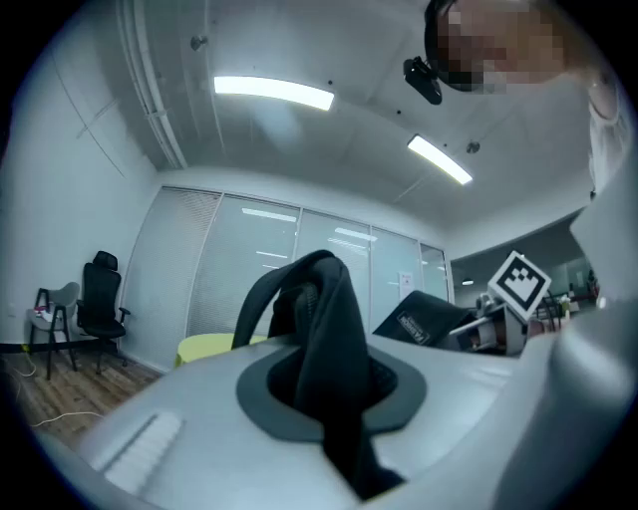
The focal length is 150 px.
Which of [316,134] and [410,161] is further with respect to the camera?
[410,161]

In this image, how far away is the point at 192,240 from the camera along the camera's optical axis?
1554 mm

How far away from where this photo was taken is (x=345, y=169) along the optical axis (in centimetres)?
267.5

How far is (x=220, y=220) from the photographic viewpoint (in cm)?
174.1

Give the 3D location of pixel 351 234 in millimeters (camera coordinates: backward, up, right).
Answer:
(-2290, 314, 467)

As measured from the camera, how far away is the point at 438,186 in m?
2.88

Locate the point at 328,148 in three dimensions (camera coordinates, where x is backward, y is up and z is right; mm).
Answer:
(-2450, 1968, 133)

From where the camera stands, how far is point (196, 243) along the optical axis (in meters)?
1.56

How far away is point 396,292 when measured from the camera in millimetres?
2242

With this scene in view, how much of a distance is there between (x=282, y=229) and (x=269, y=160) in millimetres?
1325

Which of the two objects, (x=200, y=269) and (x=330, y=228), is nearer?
(x=200, y=269)

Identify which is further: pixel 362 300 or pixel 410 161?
pixel 410 161

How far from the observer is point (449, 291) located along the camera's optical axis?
269.7 centimetres

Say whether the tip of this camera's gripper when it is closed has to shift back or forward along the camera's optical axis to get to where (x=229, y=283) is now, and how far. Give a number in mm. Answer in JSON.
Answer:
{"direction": "forward", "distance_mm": 1462}

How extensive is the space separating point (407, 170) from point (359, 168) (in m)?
1.02

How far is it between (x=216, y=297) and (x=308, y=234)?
1.40 metres

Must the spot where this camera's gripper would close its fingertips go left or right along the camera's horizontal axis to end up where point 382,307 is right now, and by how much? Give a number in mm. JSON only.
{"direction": "right", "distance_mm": 901}

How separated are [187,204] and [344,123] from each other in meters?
2.70

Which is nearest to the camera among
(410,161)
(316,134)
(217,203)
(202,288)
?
(202,288)

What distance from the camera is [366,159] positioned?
2596 millimetres

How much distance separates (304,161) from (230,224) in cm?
168.4

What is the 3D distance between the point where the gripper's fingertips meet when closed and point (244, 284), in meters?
1.78

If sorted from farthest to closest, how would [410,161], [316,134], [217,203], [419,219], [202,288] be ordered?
[419,219] > [410,161] > [316,134] > [217,203] > [202,288]

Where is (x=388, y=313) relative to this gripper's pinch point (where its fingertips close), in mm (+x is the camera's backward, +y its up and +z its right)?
(-1976, -836, 1007)

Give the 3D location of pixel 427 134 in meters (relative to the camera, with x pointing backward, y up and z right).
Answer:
(-1.829, 2.042, 1.797)

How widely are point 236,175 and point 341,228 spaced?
71.83 inches

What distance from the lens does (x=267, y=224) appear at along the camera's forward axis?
192.6cm
